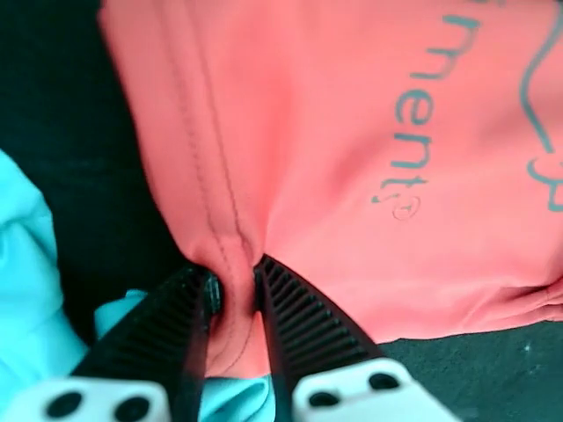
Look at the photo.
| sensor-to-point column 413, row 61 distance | 5.5 in |
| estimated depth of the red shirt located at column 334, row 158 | 5.8 in |
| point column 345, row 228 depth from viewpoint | 6.2 in |
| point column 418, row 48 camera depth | 5.4 in |
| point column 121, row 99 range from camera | 5.3 in |
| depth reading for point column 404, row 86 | 5.6 in |
